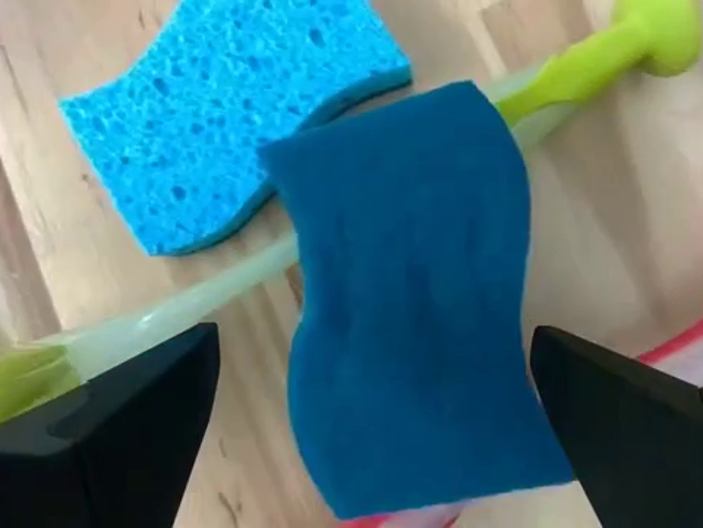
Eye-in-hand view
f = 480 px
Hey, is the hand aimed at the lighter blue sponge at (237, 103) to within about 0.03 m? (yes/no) No
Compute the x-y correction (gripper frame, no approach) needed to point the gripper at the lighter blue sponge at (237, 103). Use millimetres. 43 mm to the left / 53 mm up
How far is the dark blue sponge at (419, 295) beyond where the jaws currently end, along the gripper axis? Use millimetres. 13 mm
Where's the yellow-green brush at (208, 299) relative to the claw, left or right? Left
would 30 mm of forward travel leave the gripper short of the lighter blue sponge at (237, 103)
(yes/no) Yes
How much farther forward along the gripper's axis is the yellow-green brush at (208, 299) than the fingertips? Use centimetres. 4.6 cm
